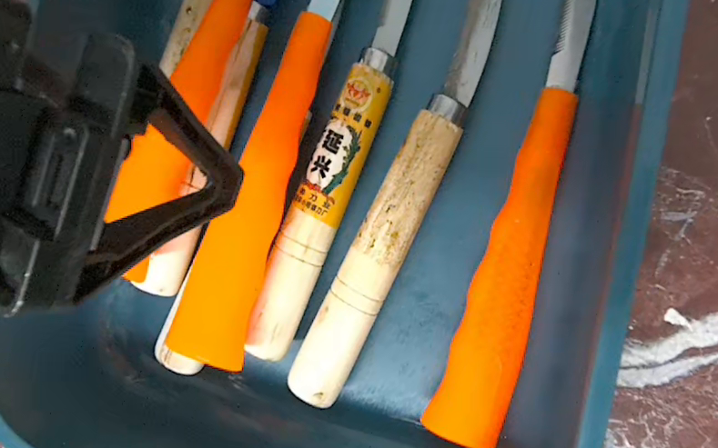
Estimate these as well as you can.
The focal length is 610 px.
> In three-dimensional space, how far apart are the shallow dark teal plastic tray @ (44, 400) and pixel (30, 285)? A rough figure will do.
14 centimeters.
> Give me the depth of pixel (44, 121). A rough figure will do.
15 centimeters.
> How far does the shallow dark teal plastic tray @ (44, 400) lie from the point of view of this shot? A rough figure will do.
27 centimeters.
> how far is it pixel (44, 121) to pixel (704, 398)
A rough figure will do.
26 centimeters.
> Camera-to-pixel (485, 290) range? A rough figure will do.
26 centimeters.
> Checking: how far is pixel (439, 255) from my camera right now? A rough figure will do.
28 centimeters.
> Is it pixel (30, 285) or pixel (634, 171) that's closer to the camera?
Pixel (30, 285).
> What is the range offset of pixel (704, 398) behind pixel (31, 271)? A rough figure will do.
10 centimeters.
